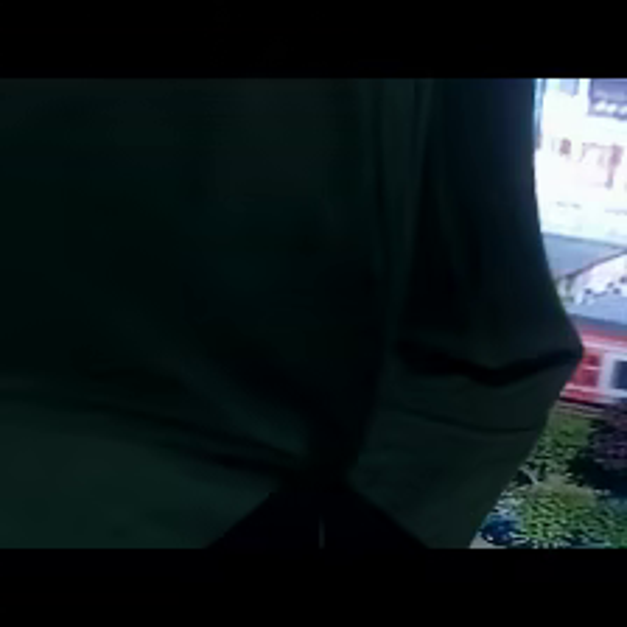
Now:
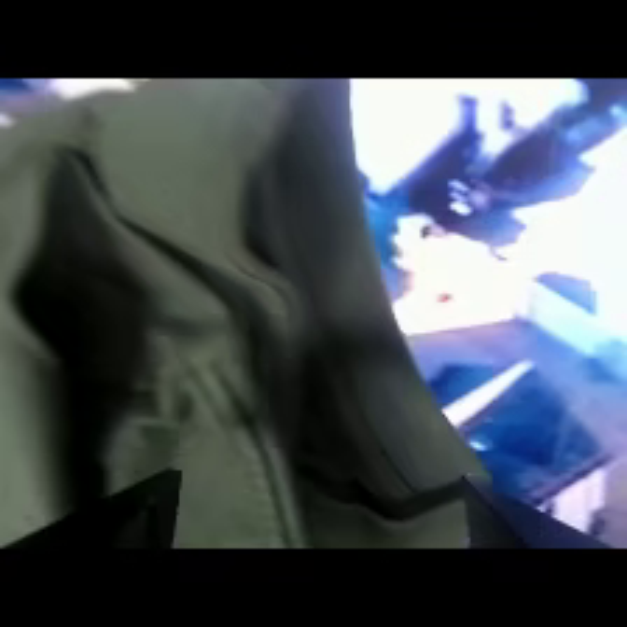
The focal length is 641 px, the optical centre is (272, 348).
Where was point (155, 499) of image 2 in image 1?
on the gripper
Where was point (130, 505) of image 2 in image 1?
on the gripper
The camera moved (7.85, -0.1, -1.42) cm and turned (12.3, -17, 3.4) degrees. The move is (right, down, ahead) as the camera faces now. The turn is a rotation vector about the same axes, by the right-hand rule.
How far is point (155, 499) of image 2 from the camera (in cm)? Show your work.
Match in image 1: it moves with the camera, so can't triangulate
Estimated depth ≈ 14.4 cm
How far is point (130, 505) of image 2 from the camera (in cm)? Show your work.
Match in image 1: it moves with the camera, so can't triangulate
Estimated depth ≈ 13.6 cm
